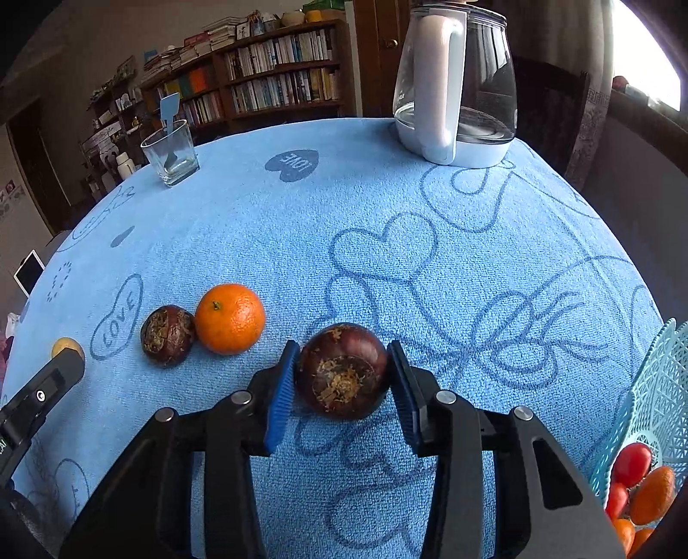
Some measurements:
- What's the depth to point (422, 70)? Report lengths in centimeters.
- around 15 cm
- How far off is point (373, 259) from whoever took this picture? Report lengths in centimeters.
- around 17 cm
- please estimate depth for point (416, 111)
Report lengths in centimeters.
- around 18 cm
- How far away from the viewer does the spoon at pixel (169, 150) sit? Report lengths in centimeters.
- around 26 cm
